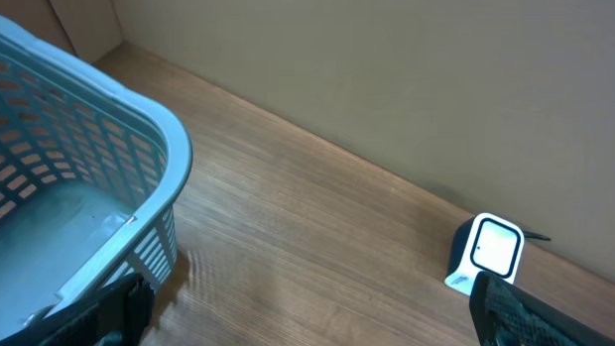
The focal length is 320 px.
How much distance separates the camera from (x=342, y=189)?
0.613m

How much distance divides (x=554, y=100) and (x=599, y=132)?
7.8 centimetres

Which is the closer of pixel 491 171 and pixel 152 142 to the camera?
pixel 152 142

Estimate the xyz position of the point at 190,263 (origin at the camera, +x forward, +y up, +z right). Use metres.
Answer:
(0.495, -0.139, -0.179)

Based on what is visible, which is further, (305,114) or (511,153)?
(305,114)

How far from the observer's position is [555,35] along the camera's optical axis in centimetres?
37.4

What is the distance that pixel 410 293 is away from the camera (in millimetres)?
529

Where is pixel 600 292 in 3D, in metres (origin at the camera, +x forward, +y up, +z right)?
(0.593, -0.227, 0.554)

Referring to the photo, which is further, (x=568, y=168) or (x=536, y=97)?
(x=568, y=168)

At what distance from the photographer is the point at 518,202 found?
583 millimetres

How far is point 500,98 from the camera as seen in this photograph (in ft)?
1.501

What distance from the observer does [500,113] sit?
474 millimetres

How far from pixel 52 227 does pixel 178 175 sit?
1.102 feet

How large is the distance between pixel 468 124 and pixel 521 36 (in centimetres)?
15.1

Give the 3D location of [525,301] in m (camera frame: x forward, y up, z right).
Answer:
(0.071, -0.029, 0.049)

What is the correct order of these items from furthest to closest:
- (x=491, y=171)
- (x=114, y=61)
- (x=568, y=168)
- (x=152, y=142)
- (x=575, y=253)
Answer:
(x=114, y=61) → (x=575, y=253) → (x=491, y=171) → (x=568, y=168) → (x=152, y=142)

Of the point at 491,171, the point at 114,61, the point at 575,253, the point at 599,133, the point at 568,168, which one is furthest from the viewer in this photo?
the point at 114,61

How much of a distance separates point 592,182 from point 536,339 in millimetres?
577

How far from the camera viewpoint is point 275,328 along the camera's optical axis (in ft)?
1.530

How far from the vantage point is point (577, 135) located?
44.6 centimetres

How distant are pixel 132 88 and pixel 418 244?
63.6 cm

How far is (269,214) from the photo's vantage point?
559 millimetres

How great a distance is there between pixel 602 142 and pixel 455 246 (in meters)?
0.258
